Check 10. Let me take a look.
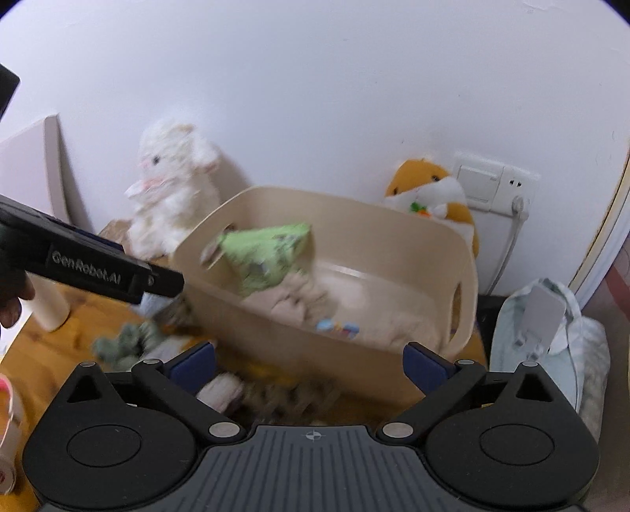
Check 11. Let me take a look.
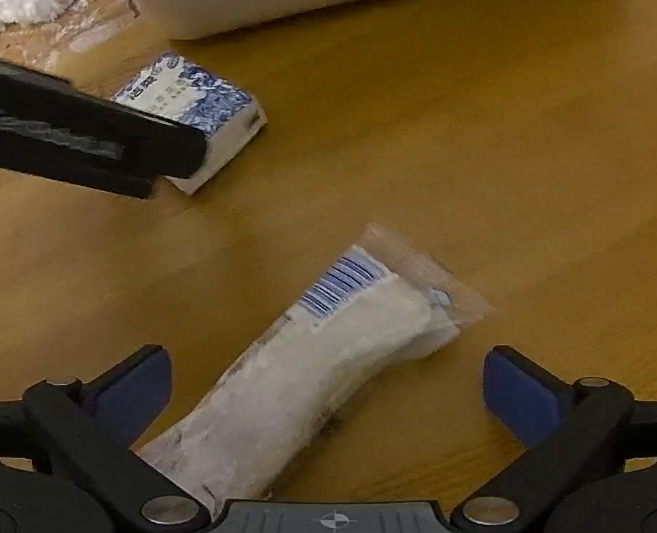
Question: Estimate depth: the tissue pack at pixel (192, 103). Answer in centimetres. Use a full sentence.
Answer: Seen from the camera, the tissue pack at pixel (192, 103) lies at a depth of 21.8 cm.

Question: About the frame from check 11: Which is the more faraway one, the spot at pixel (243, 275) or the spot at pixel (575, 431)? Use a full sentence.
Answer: Seen from the camera, of the spot at pixel (243, 275) and the spot at pixel (575, 431) the further one is the spot at pixel (243, 275).

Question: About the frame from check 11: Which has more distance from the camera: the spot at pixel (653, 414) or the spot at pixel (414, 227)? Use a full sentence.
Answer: Between the spot at pixel (414, 227) and the spot at pixel (653, 414), the one lying at greater depth is the spot at pixel (414, 227).

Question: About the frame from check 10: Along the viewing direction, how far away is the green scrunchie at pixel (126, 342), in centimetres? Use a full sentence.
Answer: The green scrunchie at pixel (126, 342) appears at a camera distance of 27.1 cm.

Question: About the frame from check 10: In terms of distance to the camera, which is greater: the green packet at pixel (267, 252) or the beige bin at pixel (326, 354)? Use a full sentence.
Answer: Of the green packet at pixel (267, 252) and the beige bin at pixel (326, 354), the one farther from the camera is the green packet.

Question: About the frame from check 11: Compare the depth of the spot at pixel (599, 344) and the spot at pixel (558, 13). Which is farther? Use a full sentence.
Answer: Of the spot at pixel (599, 344) and the spot at pixel (558, 13), the camera is farther from the spot at pixel (558, 13).

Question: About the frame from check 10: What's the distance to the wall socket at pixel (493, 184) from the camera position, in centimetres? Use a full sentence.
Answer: Measured from the camera, the wall socket at pixel (493, 184) is 40.1 cm away.

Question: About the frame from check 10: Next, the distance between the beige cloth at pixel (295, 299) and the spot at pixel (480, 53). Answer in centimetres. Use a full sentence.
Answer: Measured in 3D, the distance from the beige cloth at pixel (295, 299) to the spot at pixel (480, 53) is 43.0 cm.

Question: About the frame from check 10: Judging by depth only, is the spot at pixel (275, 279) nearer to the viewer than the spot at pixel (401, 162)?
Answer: yes

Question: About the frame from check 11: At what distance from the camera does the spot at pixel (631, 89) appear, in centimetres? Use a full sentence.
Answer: From the lens, the spot at pixel (631, 89) is about 20.8 cm away.

